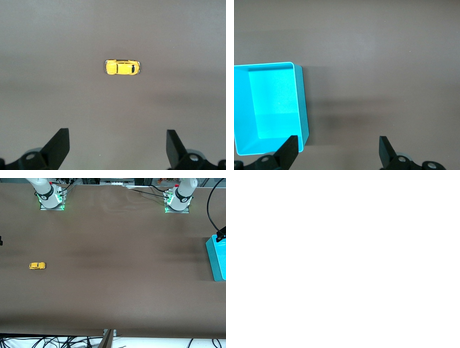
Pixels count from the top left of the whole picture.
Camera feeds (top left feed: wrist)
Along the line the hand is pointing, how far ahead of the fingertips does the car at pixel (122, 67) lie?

Only counting the approach direction, the car at pixel (122, 67) is forward of the fingertip plane by 352mm.

